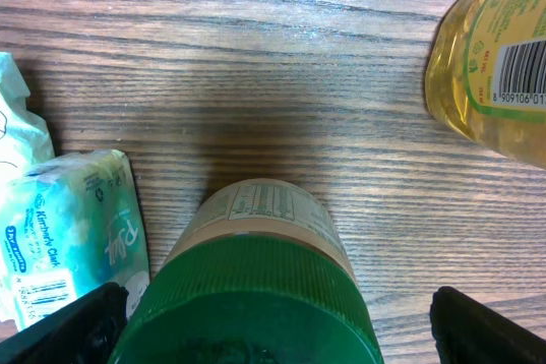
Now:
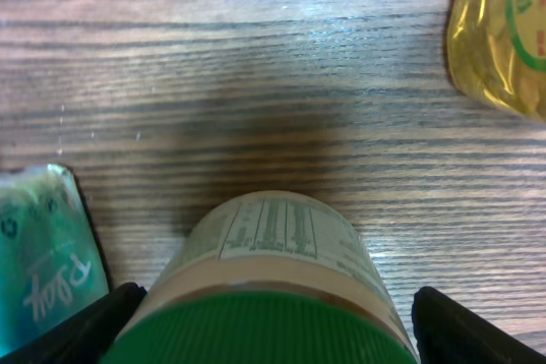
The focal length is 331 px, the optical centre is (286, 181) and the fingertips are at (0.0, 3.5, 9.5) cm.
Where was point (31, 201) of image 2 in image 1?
[108, 177]
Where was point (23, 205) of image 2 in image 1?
[105, 179]
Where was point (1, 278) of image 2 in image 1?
[95, 230]
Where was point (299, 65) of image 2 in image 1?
[314, 87]
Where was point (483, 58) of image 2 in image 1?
[447, 94]
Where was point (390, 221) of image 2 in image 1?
[374, 211]
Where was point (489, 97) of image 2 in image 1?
[450, 124]
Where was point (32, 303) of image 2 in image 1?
[108, 251]
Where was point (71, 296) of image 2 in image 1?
[125, 253]
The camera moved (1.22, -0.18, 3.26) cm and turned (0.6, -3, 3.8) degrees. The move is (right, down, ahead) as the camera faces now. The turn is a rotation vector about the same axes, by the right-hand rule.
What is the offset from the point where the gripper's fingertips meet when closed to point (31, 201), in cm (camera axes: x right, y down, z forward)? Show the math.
In image 1: (108, 177)
Lens distortion: small
Without the rotation = (108, 177) rotated by (-0.6, 3, -3.8) degrees = (130, 191)
Parallax in x = 130 - 31 = 99 px
Pixels from centre = 130 - 286 = -156 px
Depth = (focal length × move right - pixels from centre × move ahead) / parallax = (331 × 1.22 - (-156) × 3.26) / 99 = (403.82 - (-508.56)) / 99 = 912.38 / 99 = 9.2 cm
Right of the camera = (x - centre x) × depth / focal length = (31 - 286) × 9.2 / 331 = -7.1 cm
Down from the camera = (y - centre y) × depth / focal length = (201 - 181) × 9.2 / 331 = 0.6 cm
From the fingertips = (right, down, depth) - fingertips = (-7.1, 0.6, 9.2) - (0.0, 3.5, 9.5) = (-7.1, -2.9, -0.3) cm
Between the fingers? no
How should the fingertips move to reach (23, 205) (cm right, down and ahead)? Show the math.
In image 1: (105, 179)
Lens distortion: small
Without the rotation = (105, 179) rotated by (-0.6, 3, -3.8) degrees = (127, 194)
Parallax in x = 127 - 23 = 104 px
Pixels from centre = 127 - 286 = -159 px
Depth = (focal length × move right - pixels from centre × move ahead) / parallax = (331 × 1.22 - (-159) × 3.26) / 104 = (403.82 - (-518.34)) / 104 = 922.16 / 104 = 8.9 cm
Right of the camera = (x - centre x) × depth / focal length = (23 - 286) × 8.9 / 331 = -7.1 cm
Down from the camera = (y - centre y) × depth / focal length = (205 - 181) × 8.9 / 331 = 0.6 cm
From the fingertips = (right, down, depth) - fingertips = (-7.1, 0.6, 8.9) - (0.0, 3.5, 9.5) = (-7.1, -2.9, -0.6) cm
Between the fingers? no
